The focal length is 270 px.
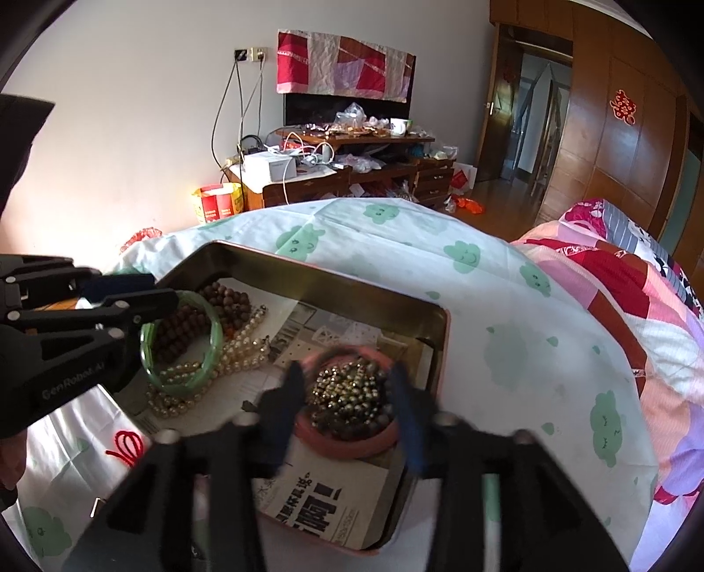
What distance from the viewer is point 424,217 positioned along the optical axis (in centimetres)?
34.1

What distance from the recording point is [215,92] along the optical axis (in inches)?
35.72

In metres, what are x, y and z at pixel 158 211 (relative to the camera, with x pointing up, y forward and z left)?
(0.462, 1.109, 0.968)

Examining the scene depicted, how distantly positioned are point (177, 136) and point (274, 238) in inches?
47.89

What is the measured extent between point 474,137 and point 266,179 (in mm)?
2475

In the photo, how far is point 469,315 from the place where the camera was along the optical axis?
22.2 centimetres

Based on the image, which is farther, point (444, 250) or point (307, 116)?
point (307, 116)

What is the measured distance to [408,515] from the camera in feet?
0.355

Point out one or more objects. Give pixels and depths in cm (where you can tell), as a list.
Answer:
- metal bead bracelet (352, 391)
- pearl strand (246, 347)
- patchwork quilt (625, 281)
- cluttered wooden TV cabinet (347, 171): 116.7 cm
- brown wooden beads (224, 299): 19.2 cm
- red knotted cord (127, 444)

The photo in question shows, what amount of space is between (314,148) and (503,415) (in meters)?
1.257

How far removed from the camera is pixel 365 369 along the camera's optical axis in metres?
0.168

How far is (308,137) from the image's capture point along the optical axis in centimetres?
109.9

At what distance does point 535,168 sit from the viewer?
318.7cm

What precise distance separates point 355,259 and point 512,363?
0.178 metres

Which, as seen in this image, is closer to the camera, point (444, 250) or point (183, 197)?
point (444, 250)

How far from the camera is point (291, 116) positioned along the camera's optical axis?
1.126 meters

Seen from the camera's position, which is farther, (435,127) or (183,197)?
(435,127)

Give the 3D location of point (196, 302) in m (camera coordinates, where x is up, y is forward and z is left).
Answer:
(-0.002, 0.166, 0.101)
